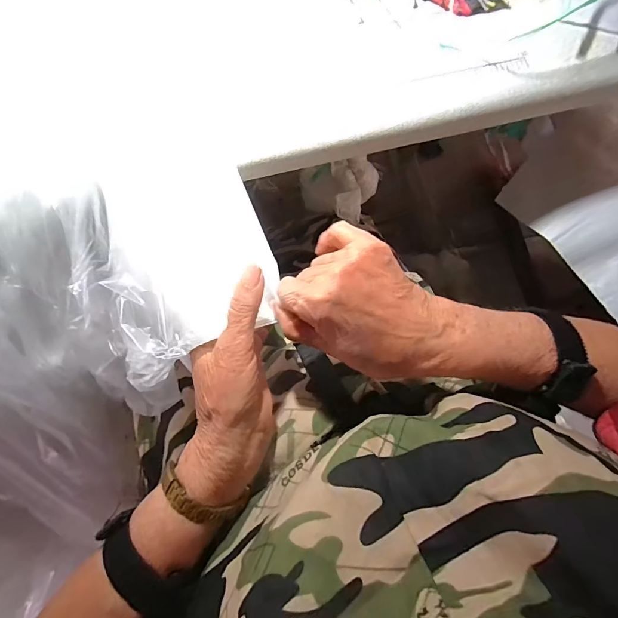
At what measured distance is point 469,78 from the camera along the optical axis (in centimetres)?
33.5

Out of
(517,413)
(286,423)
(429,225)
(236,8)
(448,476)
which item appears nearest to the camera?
(448,476)

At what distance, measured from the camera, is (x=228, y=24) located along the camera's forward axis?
34.3cm

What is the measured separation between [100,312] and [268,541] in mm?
194

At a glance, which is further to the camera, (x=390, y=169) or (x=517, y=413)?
(x=390, y=169)

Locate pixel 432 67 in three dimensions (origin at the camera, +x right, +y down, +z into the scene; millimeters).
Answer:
(113, -224, 337)

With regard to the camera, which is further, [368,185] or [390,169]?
[390,169]

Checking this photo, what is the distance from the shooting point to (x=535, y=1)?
1.127 feet

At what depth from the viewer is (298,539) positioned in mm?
203

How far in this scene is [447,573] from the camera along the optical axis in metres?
0.19

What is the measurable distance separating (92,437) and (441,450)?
0.39 metres

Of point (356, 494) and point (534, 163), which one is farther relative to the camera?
point (534, 163)

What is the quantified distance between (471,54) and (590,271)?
338 mm

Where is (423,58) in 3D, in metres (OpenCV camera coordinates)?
(0.105, -0.232, 0.336)

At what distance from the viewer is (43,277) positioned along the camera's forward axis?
298mm

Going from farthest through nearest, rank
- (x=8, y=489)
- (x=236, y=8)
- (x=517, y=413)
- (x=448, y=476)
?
(x=8, y=489) → (x=236, y=8) → (x=517, y=413) → (x=448, y=476)

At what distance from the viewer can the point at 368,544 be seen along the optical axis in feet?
0.67

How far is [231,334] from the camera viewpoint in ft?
0.78

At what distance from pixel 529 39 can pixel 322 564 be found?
43.7 cm

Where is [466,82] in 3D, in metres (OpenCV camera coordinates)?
(0.143, -0.207, 0.335)

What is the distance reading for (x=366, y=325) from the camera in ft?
0.76

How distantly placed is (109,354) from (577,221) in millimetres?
579

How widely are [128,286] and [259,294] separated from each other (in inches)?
3.62
